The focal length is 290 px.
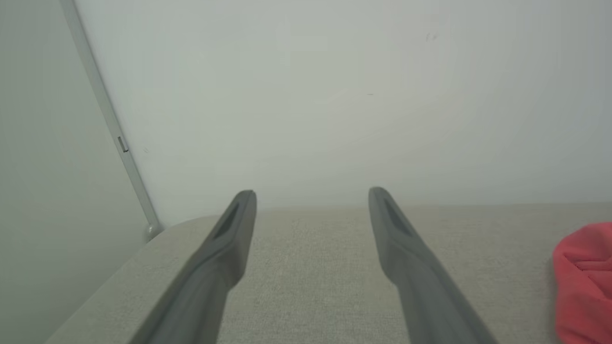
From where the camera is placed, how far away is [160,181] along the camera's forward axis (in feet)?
2.348

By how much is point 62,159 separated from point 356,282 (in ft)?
1.856

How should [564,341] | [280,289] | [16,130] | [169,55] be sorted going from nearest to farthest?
[564,341] < [280,289] < [16,130] < [169,55]

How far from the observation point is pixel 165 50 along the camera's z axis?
57.9 cm

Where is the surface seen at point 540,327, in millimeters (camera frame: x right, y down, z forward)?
(200, 133, 219)

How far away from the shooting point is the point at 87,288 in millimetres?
566

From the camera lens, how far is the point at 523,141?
0.522 meters

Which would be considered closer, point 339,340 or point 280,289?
point 339,340

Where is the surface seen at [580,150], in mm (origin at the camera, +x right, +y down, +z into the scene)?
(538, -43, 507)

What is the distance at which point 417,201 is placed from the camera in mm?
606

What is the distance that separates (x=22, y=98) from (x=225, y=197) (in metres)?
0.394

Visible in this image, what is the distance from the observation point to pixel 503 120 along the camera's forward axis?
1.691 ft

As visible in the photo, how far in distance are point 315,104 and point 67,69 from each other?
0.469 metres

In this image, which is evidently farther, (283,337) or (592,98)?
(592,98)

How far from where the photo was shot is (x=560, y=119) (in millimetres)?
495

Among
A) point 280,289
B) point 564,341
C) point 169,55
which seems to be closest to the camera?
point 564,341

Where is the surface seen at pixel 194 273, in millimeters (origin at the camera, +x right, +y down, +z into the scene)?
(-28, 25, 72)

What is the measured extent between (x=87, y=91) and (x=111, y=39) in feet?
0.377

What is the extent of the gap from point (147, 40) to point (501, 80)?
0.679m

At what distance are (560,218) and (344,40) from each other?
1.454 ft

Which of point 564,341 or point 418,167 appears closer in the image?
point 564,341

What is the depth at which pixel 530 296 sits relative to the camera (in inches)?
9.77

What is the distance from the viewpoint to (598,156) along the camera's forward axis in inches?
19.88
